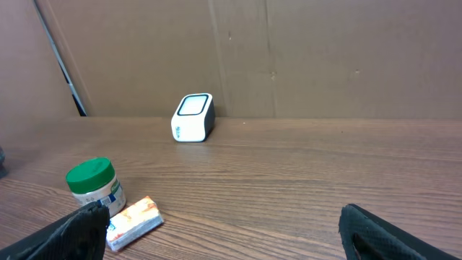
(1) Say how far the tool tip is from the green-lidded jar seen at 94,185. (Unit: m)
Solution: ~0.320 m
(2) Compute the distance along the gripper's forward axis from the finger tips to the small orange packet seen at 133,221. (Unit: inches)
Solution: ~6.8 in
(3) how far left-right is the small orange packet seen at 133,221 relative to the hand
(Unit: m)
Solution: left: 0.135 m
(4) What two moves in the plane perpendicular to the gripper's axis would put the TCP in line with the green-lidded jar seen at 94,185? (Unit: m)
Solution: left: 0.199 m / down: 0.146 m
